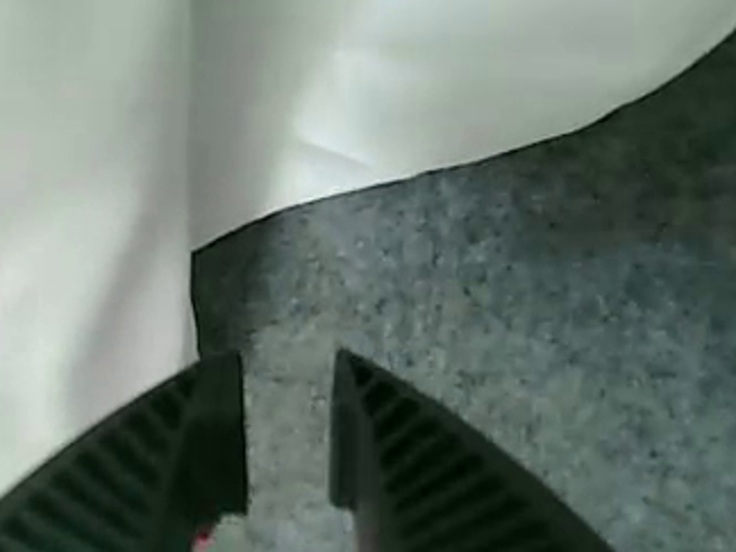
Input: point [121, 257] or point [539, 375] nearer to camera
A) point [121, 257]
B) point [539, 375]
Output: A)
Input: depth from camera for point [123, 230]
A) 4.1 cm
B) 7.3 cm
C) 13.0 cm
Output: C)
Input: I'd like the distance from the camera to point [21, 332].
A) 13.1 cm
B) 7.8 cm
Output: A)
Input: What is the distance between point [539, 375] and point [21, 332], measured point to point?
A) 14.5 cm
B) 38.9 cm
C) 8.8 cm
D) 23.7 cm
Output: C)
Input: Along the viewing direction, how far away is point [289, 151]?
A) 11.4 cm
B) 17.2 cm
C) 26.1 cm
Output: B)
